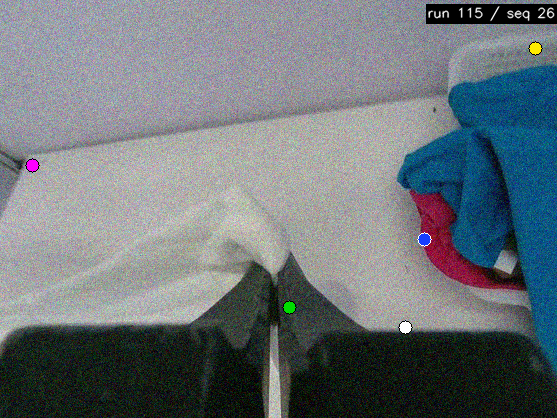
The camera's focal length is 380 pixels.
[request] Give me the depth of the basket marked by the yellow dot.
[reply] Roughly 50.2cm.
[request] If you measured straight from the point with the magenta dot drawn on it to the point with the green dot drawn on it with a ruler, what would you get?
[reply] Roughly 92.6cm.
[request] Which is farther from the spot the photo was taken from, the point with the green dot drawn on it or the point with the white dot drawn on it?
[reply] The point with the white dot drawn on it.
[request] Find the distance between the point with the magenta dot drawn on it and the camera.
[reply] Roughly 82.3cm.
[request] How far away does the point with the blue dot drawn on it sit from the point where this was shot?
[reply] Roughly 40.5cm.
